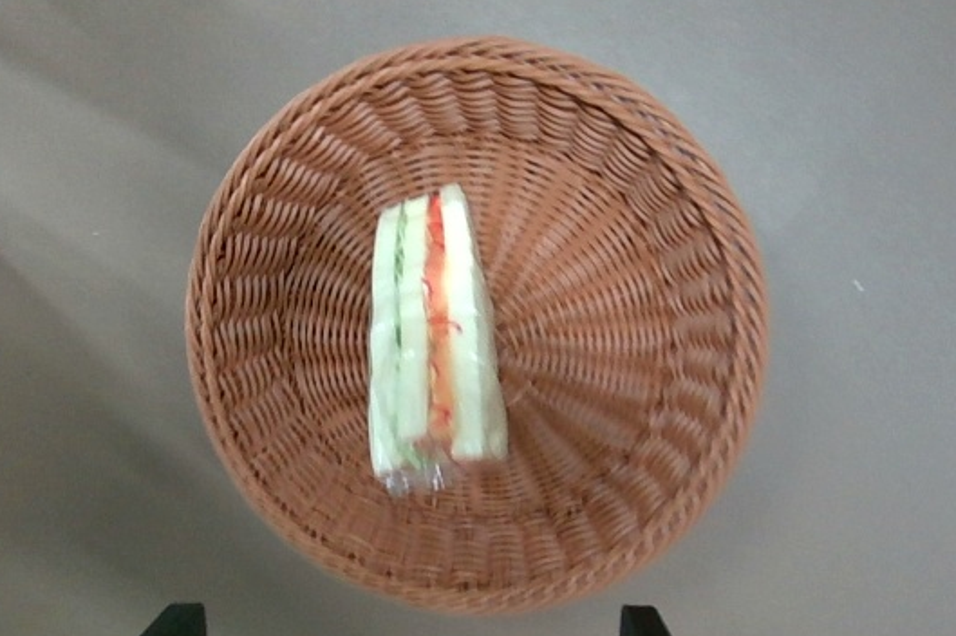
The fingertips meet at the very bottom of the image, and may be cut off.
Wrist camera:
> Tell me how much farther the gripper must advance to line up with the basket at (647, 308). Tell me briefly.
22.6cm from the fingertips.
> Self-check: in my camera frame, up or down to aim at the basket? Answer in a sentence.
Camera frame says up.
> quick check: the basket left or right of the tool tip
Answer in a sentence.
That's right.
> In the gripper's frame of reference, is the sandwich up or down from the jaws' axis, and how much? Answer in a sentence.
Jog 4.7cm up.
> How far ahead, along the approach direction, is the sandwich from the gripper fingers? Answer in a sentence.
That'd be 16.3cm.
